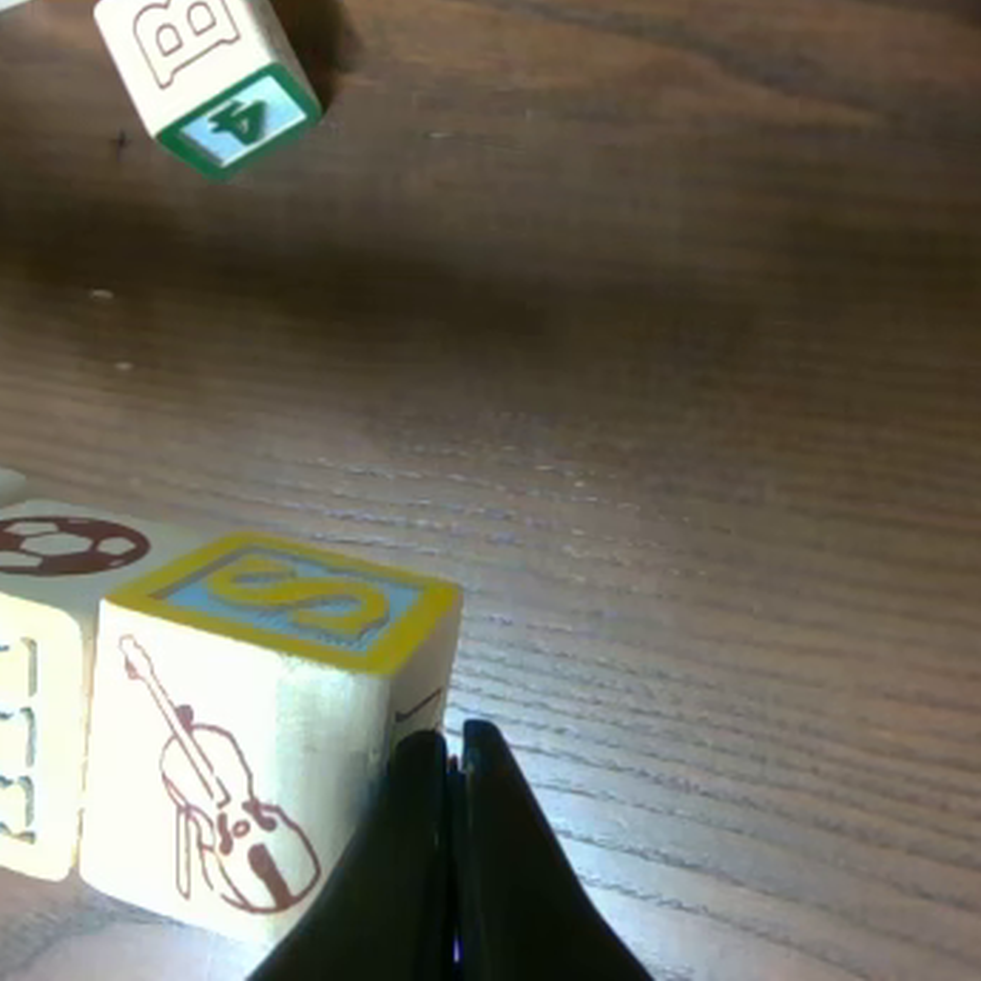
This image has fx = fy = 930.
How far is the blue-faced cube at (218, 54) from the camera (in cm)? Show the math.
Physical size: about 3.1 cm
Edges: (131, 99), (276, 26)
Apparent size = sqrt((276 - 131)^2 + (99 - 26)^2) = 162 px
Depth = focal length * physical size / apparent size = 930 * 3.1 / 162 = 17.8 cm
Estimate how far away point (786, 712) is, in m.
0.181
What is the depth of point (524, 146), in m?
0.191
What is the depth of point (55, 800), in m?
0.086
